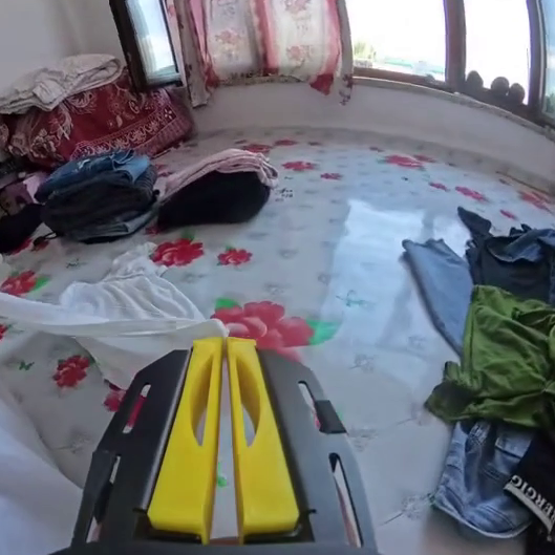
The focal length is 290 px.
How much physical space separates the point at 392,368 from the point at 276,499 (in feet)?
1.632

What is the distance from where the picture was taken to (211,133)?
198.6 centimetres

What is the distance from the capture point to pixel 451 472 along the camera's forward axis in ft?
1.025

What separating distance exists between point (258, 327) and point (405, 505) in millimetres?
395

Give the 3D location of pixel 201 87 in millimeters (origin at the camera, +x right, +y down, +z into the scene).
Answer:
(-426, -1300, 1775)

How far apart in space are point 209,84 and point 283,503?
222.1 centimetres

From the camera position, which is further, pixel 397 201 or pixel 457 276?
pixel 397 201

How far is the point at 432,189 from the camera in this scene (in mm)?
1225

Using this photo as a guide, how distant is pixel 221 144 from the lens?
1787mm

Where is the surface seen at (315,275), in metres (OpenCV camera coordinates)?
(0.089, -0.006, 0.706)

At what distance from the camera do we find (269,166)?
3.067 ft

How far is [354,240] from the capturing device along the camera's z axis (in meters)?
0.838

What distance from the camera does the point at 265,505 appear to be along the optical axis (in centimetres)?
5.2

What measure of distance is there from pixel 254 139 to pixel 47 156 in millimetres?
1200

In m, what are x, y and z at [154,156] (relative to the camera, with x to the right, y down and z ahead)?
(-0.717, -0.785, 1.691)

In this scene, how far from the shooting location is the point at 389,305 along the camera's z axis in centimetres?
62.5

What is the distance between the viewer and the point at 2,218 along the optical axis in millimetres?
1063

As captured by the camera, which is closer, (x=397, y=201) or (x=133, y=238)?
(x=133, y=238)

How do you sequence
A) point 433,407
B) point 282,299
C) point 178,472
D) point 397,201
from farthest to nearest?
point 397,201 → point 282,299 → point 433,407 → point 178,472

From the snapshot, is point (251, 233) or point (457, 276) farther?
point (251, 233)

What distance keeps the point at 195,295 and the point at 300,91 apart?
1.688 m

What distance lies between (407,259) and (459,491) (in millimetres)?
586

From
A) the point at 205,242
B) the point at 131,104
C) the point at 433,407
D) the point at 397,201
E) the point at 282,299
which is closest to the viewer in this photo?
the point at 433,407
